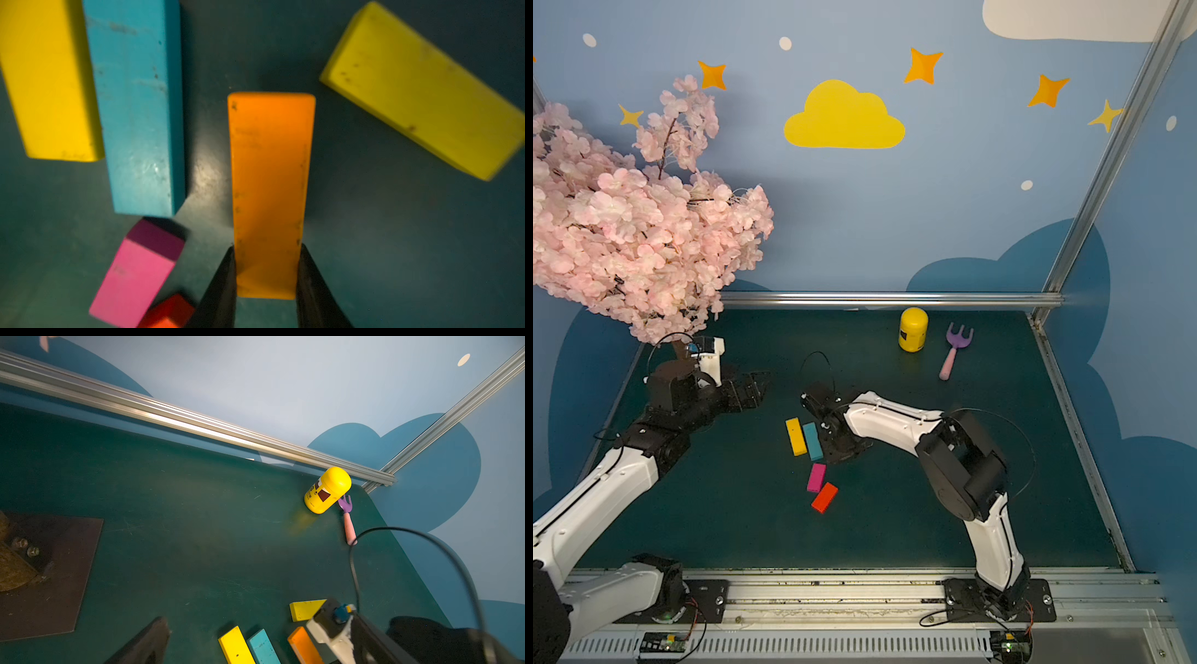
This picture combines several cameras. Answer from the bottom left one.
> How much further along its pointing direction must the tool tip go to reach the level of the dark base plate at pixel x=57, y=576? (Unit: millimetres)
97 mm.
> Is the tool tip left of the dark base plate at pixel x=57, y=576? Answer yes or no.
No.
